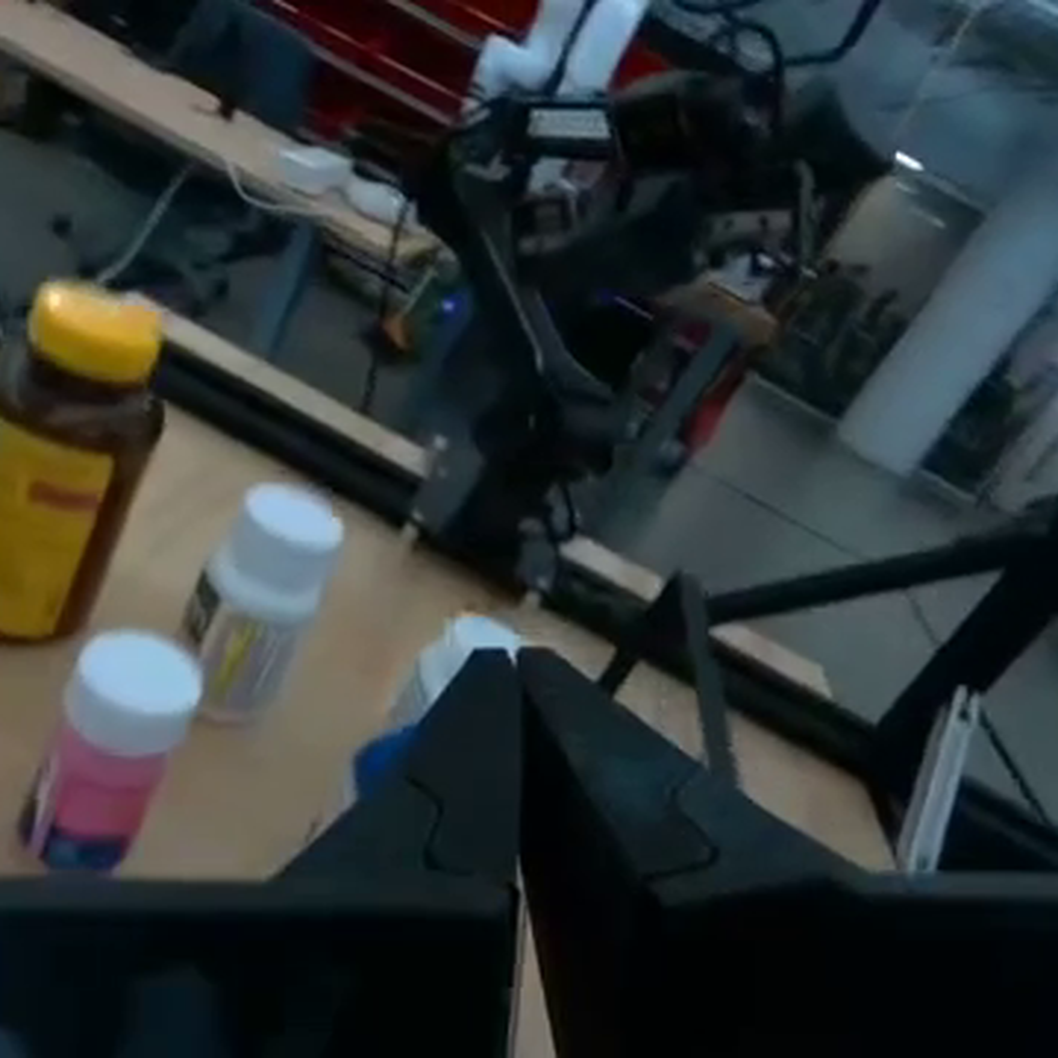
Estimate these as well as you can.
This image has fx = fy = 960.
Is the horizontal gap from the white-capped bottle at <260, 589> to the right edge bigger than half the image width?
yes
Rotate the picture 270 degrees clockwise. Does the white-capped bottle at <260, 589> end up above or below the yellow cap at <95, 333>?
above
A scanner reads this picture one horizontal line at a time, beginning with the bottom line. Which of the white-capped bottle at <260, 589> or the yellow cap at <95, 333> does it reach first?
the white-capped bottle
